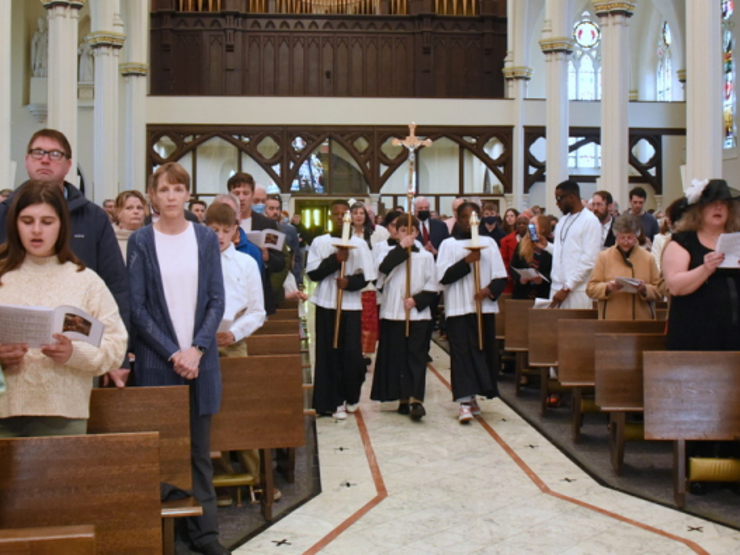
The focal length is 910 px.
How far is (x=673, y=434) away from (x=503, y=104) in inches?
600

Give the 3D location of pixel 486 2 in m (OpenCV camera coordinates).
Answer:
(2.58, -6.10, 19.90)

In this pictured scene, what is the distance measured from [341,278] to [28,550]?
479cm

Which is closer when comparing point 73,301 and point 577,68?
point 73,301

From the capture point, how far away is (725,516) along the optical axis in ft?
14.9

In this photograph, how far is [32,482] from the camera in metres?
2.65

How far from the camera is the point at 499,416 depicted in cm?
709

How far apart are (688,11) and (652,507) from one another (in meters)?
7.73

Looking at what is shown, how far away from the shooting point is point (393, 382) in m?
7.16

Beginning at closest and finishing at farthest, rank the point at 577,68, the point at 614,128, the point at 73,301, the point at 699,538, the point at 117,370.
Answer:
the point at 73,301 < the point at 117,370 < the point at 699,538 < the point at 614,128 < the point at 577,68

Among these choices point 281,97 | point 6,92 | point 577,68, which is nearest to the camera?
point 6,92

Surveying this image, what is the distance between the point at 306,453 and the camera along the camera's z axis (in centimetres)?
601

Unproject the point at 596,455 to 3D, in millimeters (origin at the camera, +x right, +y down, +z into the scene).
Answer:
(1425, 1119, 5797)

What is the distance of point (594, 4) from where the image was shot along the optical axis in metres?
13.3

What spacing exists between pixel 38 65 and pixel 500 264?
17.3 meters

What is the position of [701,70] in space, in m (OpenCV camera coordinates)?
(3.88, -2.42, 10.53)

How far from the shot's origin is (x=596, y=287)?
20.6ft

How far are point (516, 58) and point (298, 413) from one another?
15.6 m

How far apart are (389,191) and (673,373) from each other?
50.4 feet

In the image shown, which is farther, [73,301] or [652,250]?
[652,250]

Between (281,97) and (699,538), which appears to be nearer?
(699,538)

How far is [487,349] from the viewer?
7.44 meters

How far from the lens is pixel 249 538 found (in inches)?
171
